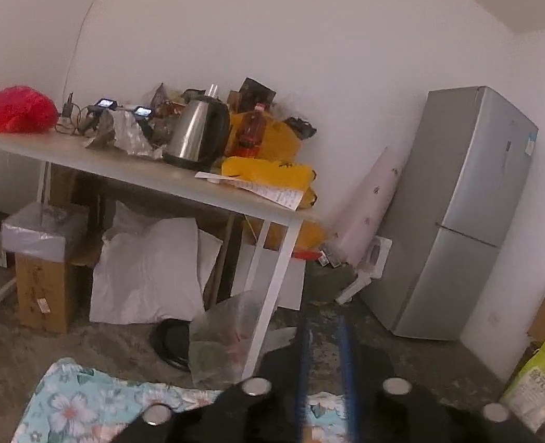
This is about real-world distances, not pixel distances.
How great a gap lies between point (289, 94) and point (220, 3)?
0.80 metres

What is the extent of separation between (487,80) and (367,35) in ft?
3.58

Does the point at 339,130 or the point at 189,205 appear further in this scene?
the point at 339,130

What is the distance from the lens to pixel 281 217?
793 millimetres

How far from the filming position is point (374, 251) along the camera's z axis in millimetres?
2075

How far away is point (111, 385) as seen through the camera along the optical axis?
1.194ft

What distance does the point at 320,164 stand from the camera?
2.06m

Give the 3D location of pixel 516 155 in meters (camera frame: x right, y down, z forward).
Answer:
(1.486, -0.458, 1.543)

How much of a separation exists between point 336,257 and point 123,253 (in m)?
1.23

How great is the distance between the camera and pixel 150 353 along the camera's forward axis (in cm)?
111.0

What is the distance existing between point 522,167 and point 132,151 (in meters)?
2.11

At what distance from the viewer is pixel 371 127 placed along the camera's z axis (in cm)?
202.9

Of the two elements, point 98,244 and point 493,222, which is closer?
point 98,244

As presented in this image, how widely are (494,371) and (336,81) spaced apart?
2.18 meters

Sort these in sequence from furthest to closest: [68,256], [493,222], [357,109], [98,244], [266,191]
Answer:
[357,109] > [493,222] > [98,244] > [68,256] > [266,191]

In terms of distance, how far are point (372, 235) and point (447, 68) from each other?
1416 millimetres

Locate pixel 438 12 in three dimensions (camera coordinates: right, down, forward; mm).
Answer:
(1177, -1655, 1827)

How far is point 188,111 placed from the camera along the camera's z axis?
0.89 metres

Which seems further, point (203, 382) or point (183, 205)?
point (183, 205)

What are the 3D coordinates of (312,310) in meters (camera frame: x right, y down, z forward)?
(0.232, 0.532, 1.851)

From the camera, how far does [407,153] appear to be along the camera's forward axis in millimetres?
2092

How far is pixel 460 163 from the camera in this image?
5.094ft

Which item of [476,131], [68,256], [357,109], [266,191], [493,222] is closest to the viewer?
[266,191]
